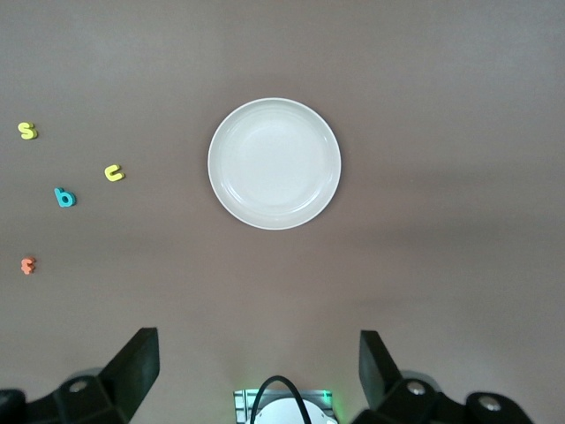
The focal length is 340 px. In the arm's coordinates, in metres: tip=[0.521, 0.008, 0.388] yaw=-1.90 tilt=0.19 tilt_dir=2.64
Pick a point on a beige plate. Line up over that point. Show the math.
Beige plate: pixel (274, 164)
Where the gripper would land: (283, 177)
Error right in the image: about -0.012 m
Error up in the image: about 0.021 m
Image right, in the arm's axes = (cos(yaw), sin(yaw)) = (cos(-1.90), sin(-1.90)) = (-0.323, -0.946)
Image up, in the arm's axes = (-sin(yaw), cos(yaw)) = (0.946, -0.323)
Move = error right * image right + error up * image up = -0.012 * (-0.323, -0.946) + 0.021 * (0.946, -0.323) = (0.024, 0.005) m
Goal = tip + move = (0.521, 0.008) + (0.024, 0.005) = (0.545, 0.013) m
Distance to move = sqrt(0.024^2 + 0.005^2) = 0.025 m
Lined up already (within 0.02 m)? 0.025 >= 0.02, so no
